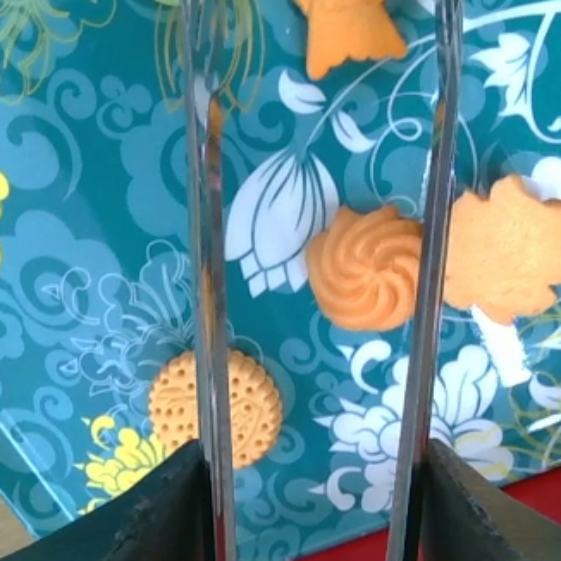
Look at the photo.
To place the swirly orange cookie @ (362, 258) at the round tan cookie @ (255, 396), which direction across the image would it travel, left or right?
left
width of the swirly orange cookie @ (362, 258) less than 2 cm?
No.
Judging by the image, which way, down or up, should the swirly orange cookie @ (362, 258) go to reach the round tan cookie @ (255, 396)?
down
